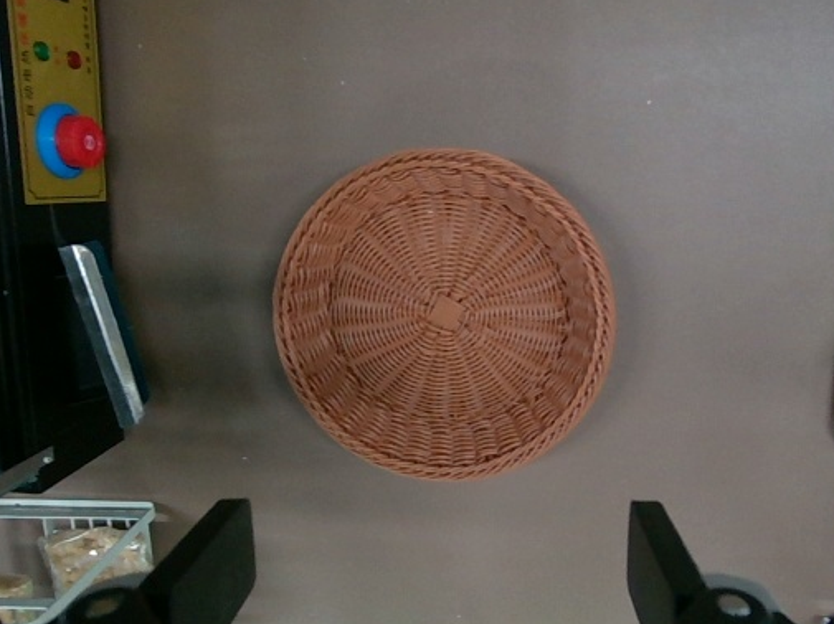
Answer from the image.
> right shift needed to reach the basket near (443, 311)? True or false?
False.
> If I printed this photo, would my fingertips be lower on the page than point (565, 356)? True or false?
True.
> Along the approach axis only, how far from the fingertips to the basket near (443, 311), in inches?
16.7 inches.
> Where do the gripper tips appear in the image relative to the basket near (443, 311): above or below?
Below.
